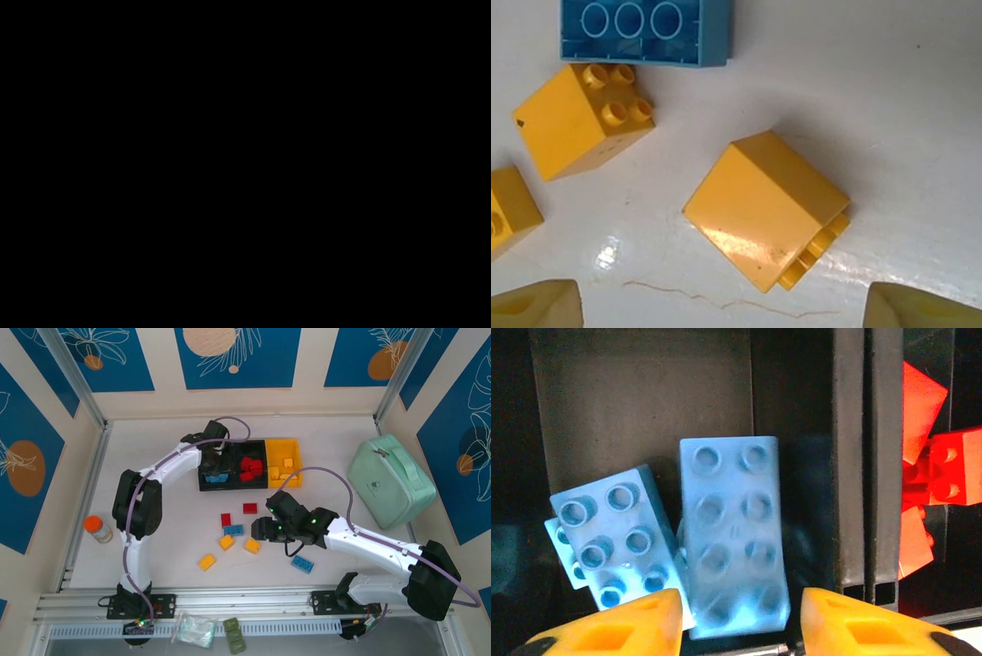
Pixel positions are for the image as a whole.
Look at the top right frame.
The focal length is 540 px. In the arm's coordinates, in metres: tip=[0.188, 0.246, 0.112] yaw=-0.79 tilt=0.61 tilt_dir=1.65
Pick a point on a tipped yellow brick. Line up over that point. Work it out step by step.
Tipped yellow brick: at (767, 210)
Going straight down, the gripper lands at: (862, 193)
Error right in the picture ≈ -0.021 m
Error up in the picture ≈ -0.001 m
Picture right, in the arm's axes = (cos(yaw), sin(yaw)) = (cos(-0.79), sin(-0.79)) = (0.704, -0.710)
Picture up, in the arm's axes = (-sin(yaw), cos(yaw)) = (0.710, 0.704)
Move = error right * picture right + error up * picture up = -0.021 * (0.704, -0.710) + (-0.001) * (0.710, 0.704) = (-0.015, 0.014) m
Target = tip + move = (0.188, 0.246) + (-0.015, 0.014) = (0.173, 0.260) m
Length of the move = sqrt((-0.015)^2 + 0.014^2) = 0.021 m
Lined up to begin with (within 0.02 m)? 0.021 >= 0.02, so no
